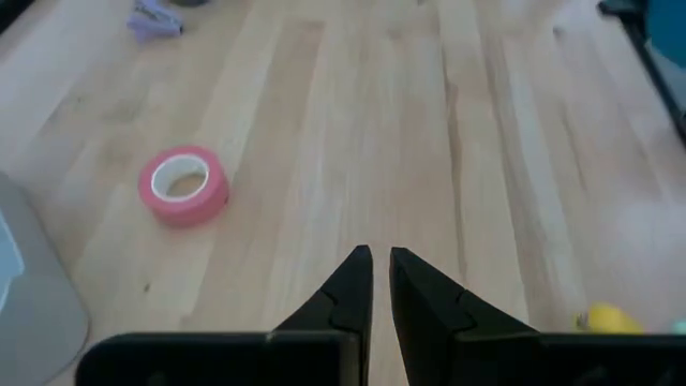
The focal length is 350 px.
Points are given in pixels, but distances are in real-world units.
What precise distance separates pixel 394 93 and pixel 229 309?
0.251 meters

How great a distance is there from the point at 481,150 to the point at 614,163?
0.406 ft

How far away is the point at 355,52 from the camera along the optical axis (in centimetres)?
38.5

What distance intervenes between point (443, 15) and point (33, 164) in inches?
17.91

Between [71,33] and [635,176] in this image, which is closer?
[635,176]

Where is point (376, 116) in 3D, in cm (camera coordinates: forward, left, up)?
(33.5, -3.0, 7.8)

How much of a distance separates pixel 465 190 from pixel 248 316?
7.80 inches

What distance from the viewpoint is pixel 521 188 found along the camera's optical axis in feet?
0.975

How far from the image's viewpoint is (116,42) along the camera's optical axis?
1.243ft

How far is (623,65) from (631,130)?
0.104m

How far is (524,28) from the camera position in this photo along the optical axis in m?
0.422

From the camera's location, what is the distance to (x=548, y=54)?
0.397 meters

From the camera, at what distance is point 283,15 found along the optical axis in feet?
1.368

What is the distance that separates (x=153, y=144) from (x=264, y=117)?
0.329ft

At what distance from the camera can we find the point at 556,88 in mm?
367

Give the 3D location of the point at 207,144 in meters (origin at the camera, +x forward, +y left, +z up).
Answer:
(0.309, 0.124, 0.047)

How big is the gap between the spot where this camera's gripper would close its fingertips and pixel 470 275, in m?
0.171

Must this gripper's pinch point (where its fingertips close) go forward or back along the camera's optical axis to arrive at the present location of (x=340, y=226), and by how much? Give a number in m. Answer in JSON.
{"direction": "forward", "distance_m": 0.162}

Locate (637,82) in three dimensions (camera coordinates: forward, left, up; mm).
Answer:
(378, -321, 127)

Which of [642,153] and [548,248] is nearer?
[548,248]

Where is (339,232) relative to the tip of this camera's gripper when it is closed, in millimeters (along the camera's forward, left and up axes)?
(159, 15, -8)

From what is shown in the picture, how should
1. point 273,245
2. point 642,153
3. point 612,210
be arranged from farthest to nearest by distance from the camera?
1. point 642,153
2. point 612,210
3. point 273,245

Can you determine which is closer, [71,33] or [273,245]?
[273,245]

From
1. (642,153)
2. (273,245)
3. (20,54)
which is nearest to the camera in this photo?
(273,245)

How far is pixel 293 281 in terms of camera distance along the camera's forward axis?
0.247 m

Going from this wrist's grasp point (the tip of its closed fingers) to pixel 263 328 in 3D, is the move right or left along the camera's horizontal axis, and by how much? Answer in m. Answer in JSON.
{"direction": "left", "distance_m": 0.065}

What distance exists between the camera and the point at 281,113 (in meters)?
0.333
